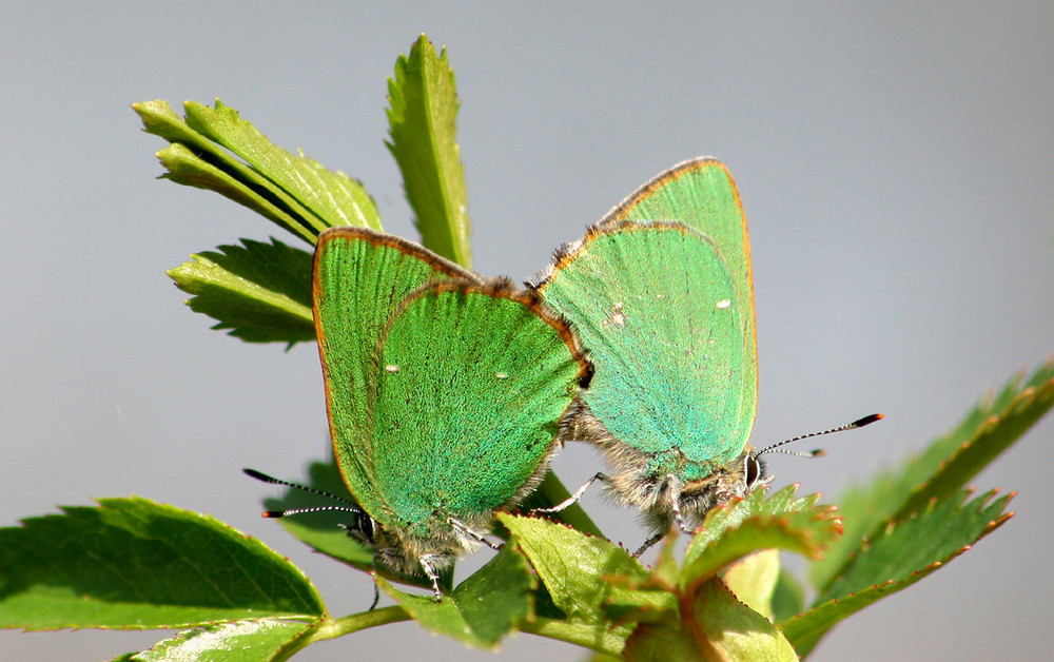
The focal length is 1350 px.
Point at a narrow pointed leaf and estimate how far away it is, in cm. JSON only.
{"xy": [246, 178], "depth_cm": 5.5}
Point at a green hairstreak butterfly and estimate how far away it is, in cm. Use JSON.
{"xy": [667, 345], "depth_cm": 6.7}
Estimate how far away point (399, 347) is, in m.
0.060
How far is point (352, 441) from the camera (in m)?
0.061
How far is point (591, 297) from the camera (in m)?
0.066
